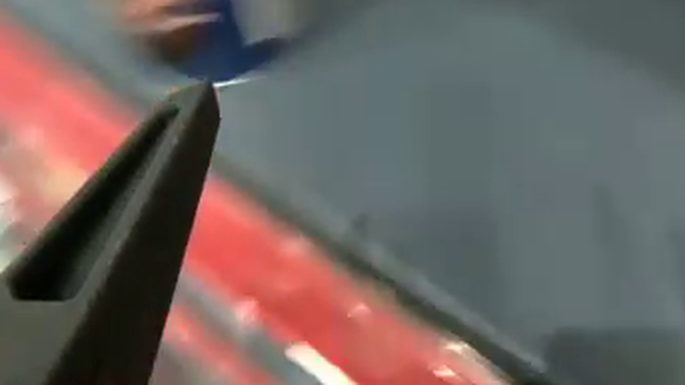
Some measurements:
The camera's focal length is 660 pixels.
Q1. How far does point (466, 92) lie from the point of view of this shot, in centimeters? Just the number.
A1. 25.3

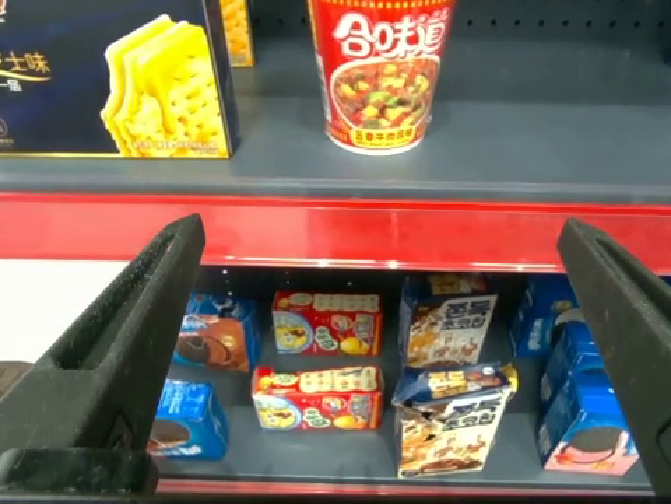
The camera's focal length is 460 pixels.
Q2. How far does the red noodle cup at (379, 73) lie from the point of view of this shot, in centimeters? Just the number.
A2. 25.6

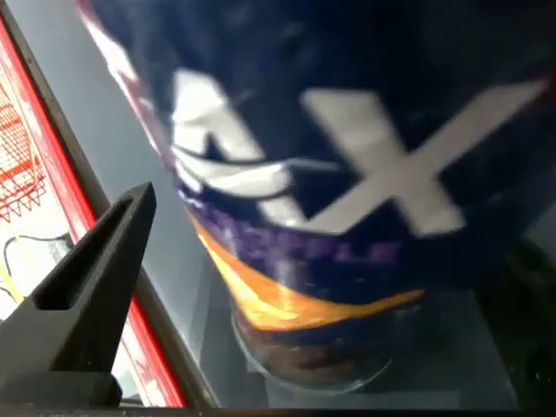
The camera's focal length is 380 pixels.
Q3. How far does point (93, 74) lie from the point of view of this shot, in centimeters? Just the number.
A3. 25.6

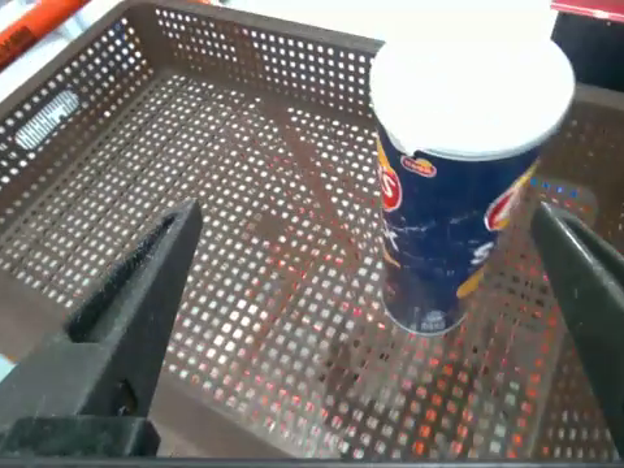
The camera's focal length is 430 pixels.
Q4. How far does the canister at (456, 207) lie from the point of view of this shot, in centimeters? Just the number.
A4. 18.1

